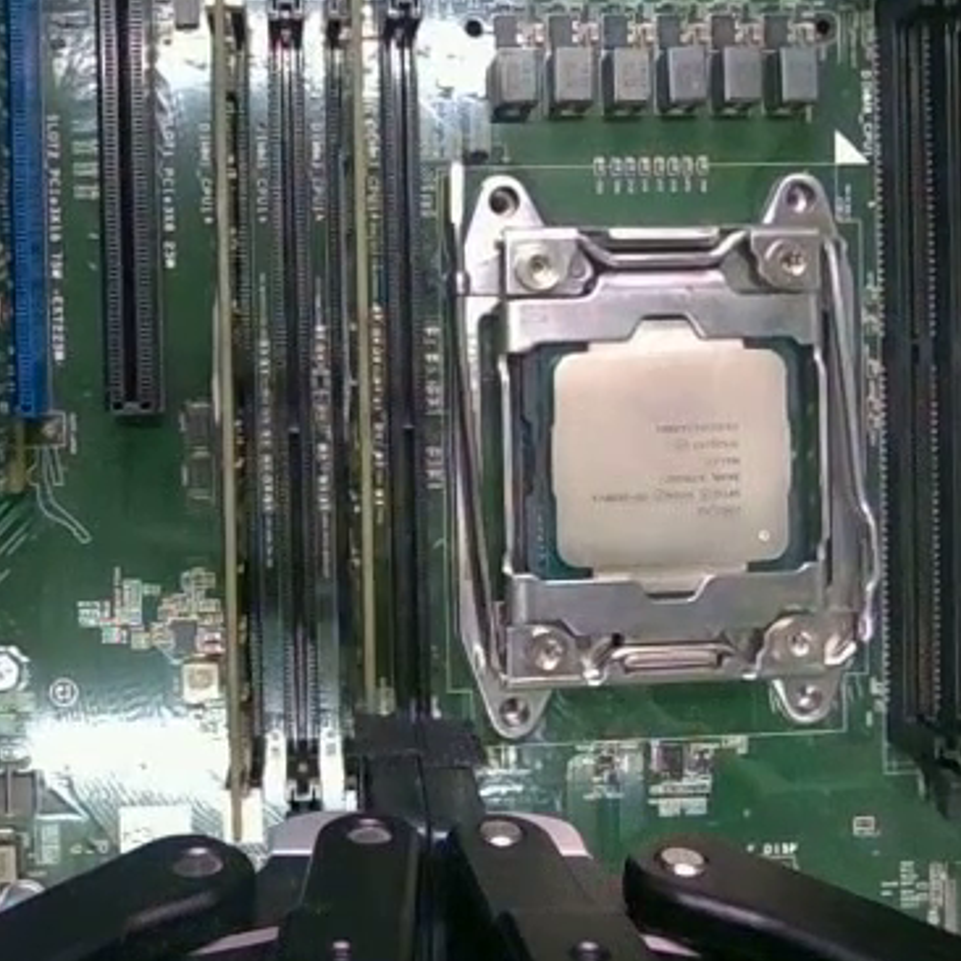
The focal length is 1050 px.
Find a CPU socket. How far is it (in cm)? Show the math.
Position in the image: (673, 460)
Edge pixels: (454, 454), (863, 437)
Size in pixels = √((863 − 454)² + (454 − 437)²) = 409 px
Real size ≈ 7.6 cm
Depth = focal length × real size / size in pixels = 1050 × 7.6 / 409 = 19.5 cm
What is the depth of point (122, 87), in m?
0.183
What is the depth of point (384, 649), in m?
0.189
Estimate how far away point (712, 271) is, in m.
0.189
